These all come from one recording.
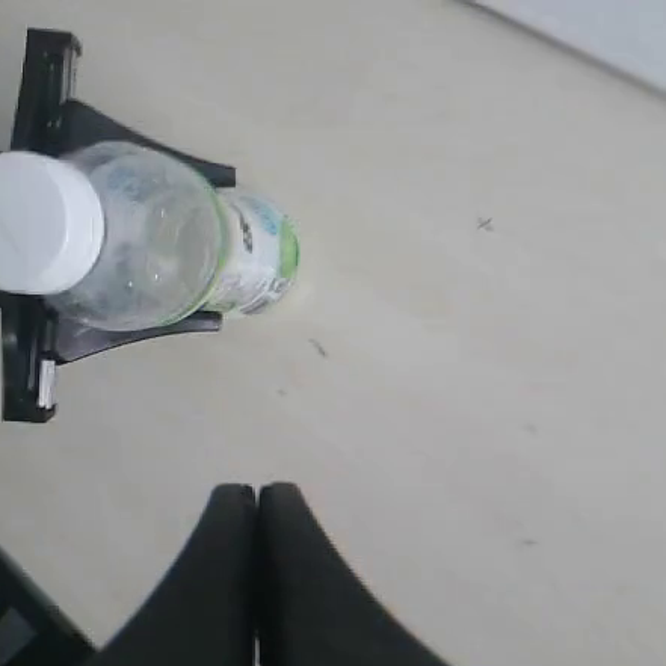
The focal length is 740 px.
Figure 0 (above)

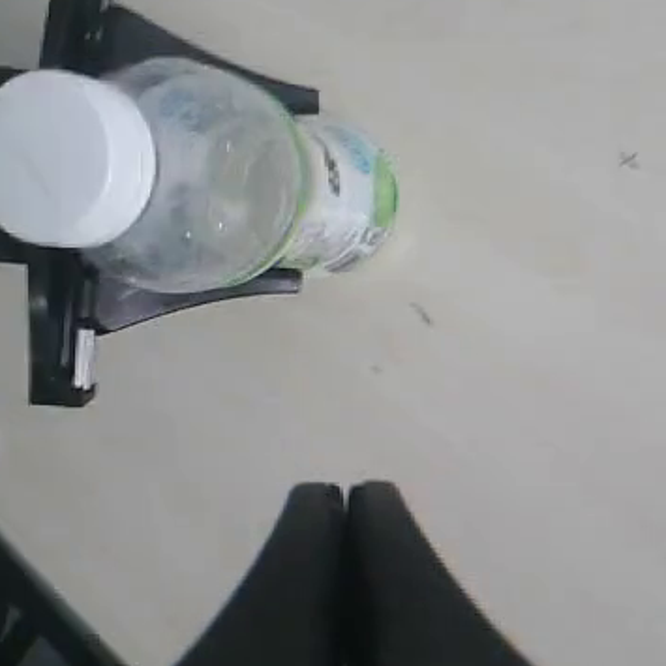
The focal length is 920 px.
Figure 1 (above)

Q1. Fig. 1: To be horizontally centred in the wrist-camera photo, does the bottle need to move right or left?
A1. Right

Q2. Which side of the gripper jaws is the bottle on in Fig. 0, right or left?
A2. Left

